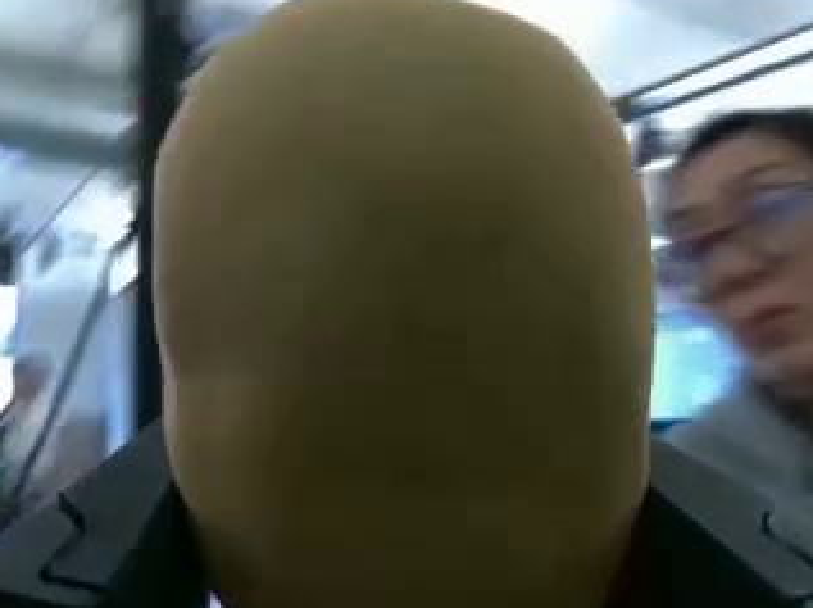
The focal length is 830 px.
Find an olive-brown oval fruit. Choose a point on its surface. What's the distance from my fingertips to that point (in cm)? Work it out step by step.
Where the fingertips would meet: pixel (386, 425), depth ≈ 11.0 cm
Olive-brown oval fruit: pixel (401, 255), depth ≈ 7.0 cm
Ahead = object depth - fingertip depth = 7.0 - 11.0 = -4.0 cm
Right of the fingertips ≈ -0.2 cm
Down from the fingertips ≈ -2.1 cm
Total distance = √(ahead² + right² + down²) = √((-4.0)² + (-0.2)² + (-2.1)²) = 4.5 cm
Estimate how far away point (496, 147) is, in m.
0.069
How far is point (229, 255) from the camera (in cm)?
7.2
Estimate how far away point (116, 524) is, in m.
0.070
